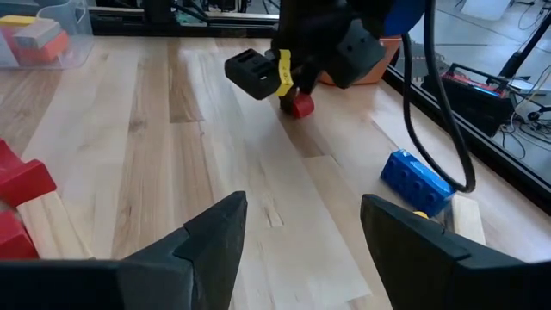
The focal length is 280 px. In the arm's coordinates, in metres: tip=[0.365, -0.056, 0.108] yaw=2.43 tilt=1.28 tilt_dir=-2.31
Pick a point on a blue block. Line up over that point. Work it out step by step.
Blue block: at (411, 180)
Where the gripper would land: below the image
Gap right in the image: about 0.125 m
Gap up in the image: about 0.123 m
Image right, in the arm's axes = (cos(yaw), sin(yaw)) = (cos(2.43), sin(2.43)) = (-0.757, 0.653)
Image up, in the arm's axes = (-sin(yaw), cos(yaw)) = (-0.653, -0.757)
Move = gap right * image right + gap up * image up = 0.125 * (-0.757, 0.653) + 0.123 * (-0.653, -0.757) = (-0.175, -0.011) m
New position = tip + move = (0.365, -0.056) + (-0.175, -0.011) = (0.190, -0.067) m
Length of the move = sqrt((-0.175)^2 + (-0.011)^2) = 0.175 m
Lined up before the move (within 0.02 m)? 0.175 >= 0.02, so no
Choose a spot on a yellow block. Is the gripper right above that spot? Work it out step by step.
Yellow block: at (14, 21)
Where the gripper would land: below the image
Gap right in the image: about -0.333 m
Gap up in the image: about 0.291 m
Image right, in the arm's axes = (cos(yaw), sin(yaw)) = (cos(2.43), sin(2.43)) = (-0.757, 0.653)
Image up, in the arm's axes = (-sin(yaw), cos(yaw)) = (-0.653, -0.757)
Move = gap right * image right + gap up * image up = -0.333 * (-0.757, 0.653) + 0.291 * (-0.653, -0.757) = (0.062, -0.438) m
New position = tip + move = (0.365, -0.056) + (0.062, -0.438) = (0.427, -0.494) m
Length of the move = sqrt(0.062^2 + (-0.438)^2) = 0.442 m
Lined up (within 0.02 m)? 0.442 >= 0.02, so no
